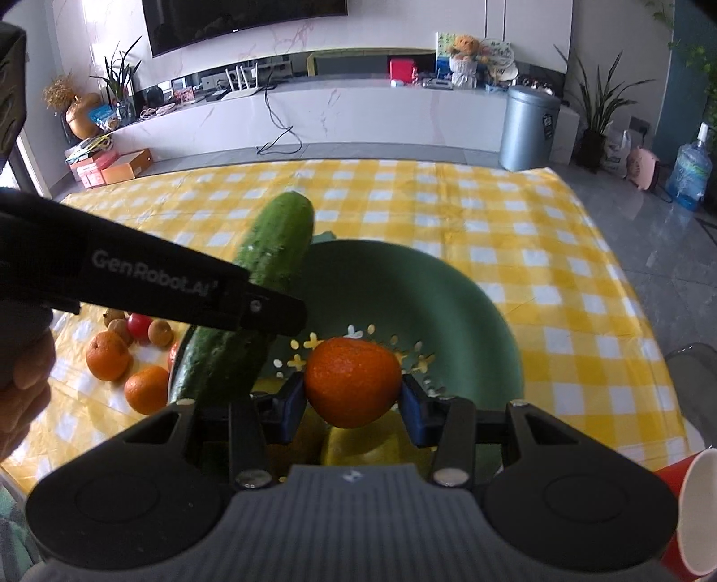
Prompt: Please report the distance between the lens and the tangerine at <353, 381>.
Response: 4.8in

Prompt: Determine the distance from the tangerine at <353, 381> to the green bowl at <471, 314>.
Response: 4.6in

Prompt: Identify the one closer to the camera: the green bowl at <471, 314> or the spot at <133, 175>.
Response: the green bowl at <471, 314>

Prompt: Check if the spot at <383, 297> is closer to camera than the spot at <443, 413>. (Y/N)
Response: N

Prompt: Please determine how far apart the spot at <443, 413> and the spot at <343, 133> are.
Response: 67.5in

